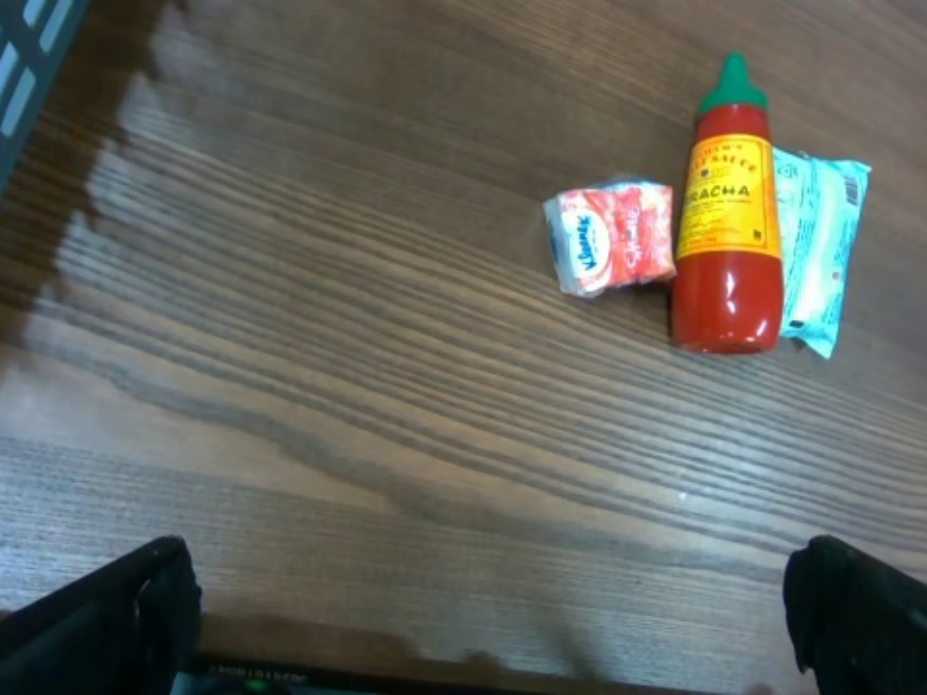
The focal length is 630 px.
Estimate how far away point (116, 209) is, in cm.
29.0
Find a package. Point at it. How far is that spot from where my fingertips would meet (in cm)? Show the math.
Where the fingertips would meet: at (494, 571), depth ~ 9.5 cm
Package: at (819, 186), depth ~ 37.9 cm
Ahead = object depth - fingertip depth = 37.9 - 9.5 = 28.4 cm
Right of the fingertips ~ 19.5 cm
Down from the fingertips ~ -13.3 cm
Distance = sqrt(ahead**2 + right**2 + down**2) = sqrt(28.4**2 + 19.5**2 + (-13.3)**2) = 36.9 cm
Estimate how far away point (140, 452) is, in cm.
29.4
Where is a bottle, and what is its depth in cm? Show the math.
Position in the image: (729, 267)
Opposite edges: (684, 203), (775, 203)
Size in the image = 775 - 684 = 91 px
Real size ~ 4.9 cm
Depth = focal length * real size / size in the image = 630 * 4.9 / 91 = 33.9 cm
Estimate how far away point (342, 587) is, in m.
0.323
